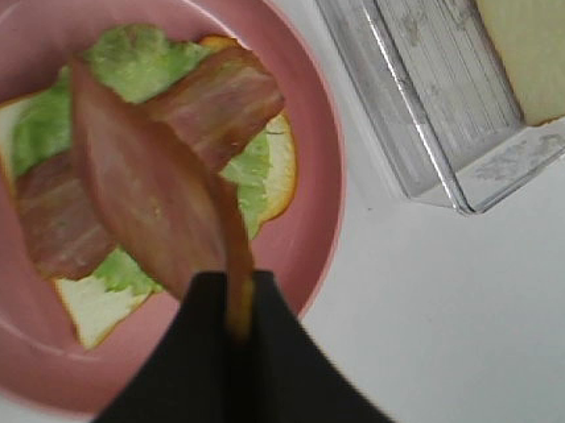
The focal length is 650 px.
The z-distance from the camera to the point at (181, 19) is 31 cm.
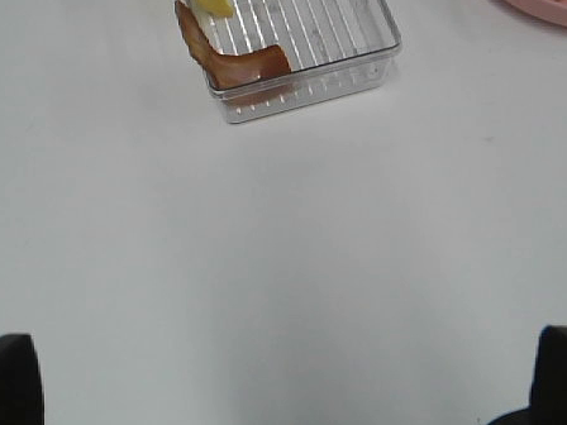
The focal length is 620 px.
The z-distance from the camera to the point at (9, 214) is 42 cm.
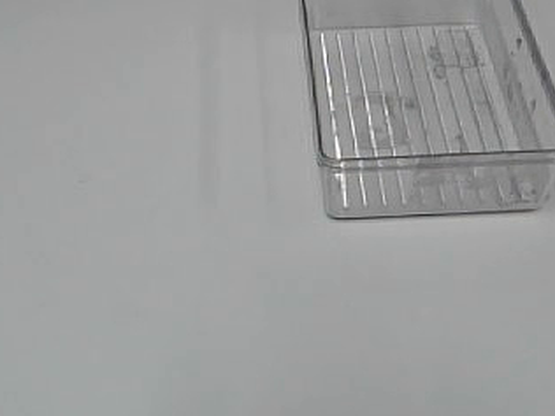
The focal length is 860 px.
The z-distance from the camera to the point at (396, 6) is 59 cm.
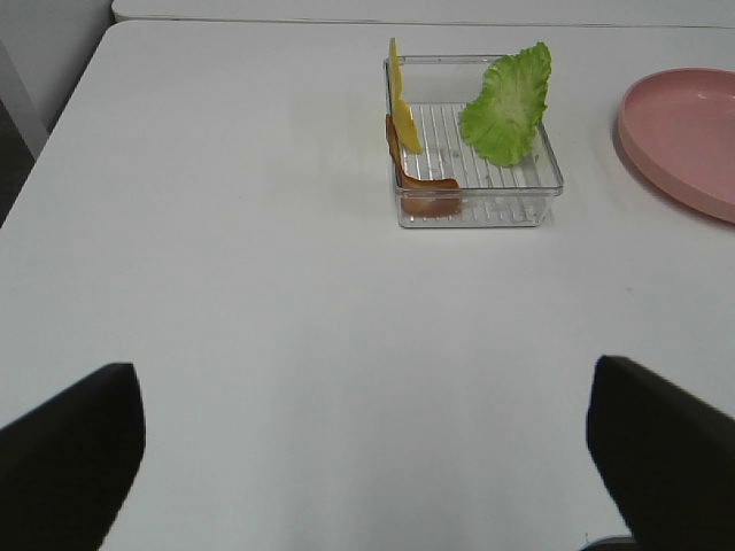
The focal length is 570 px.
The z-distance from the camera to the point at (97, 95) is 58 cm.
